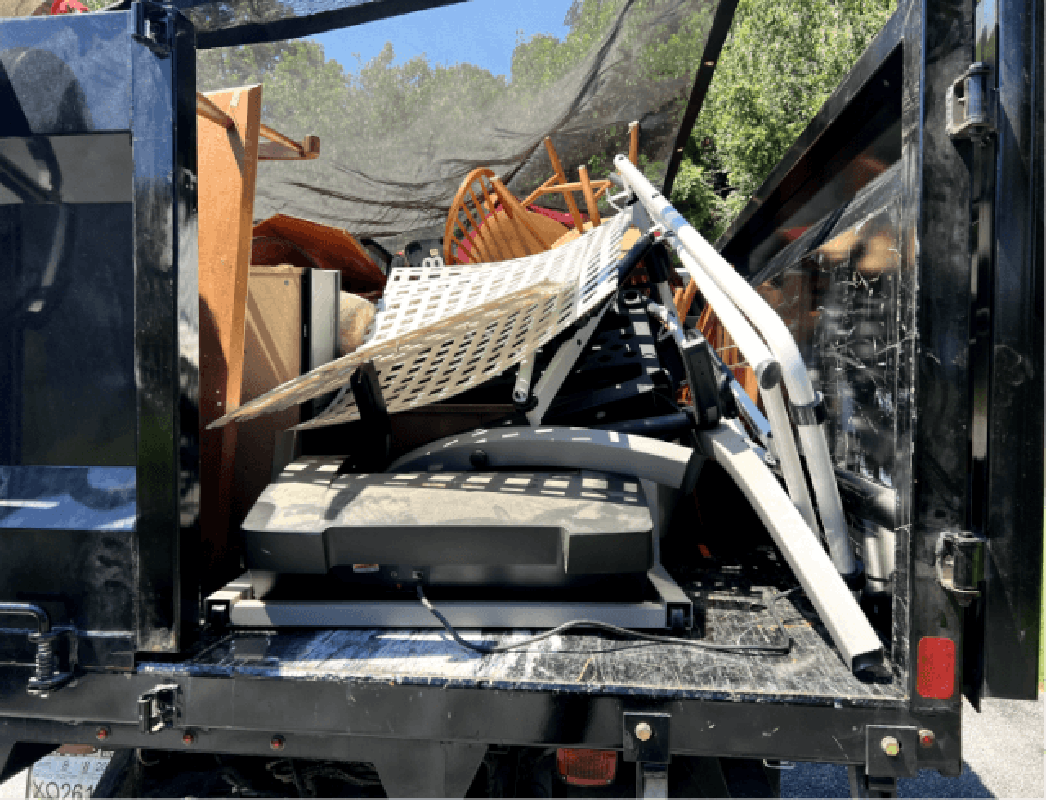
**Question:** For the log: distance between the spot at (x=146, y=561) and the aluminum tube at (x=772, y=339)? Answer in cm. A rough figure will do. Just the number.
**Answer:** 107

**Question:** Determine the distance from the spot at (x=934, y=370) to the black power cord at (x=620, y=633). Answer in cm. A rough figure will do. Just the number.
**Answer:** 66

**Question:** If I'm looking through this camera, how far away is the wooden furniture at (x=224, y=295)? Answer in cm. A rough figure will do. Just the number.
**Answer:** 184

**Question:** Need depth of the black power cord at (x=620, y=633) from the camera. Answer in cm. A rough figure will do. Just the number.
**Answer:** 162

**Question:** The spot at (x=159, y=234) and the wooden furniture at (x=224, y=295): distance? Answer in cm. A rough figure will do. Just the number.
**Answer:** 35

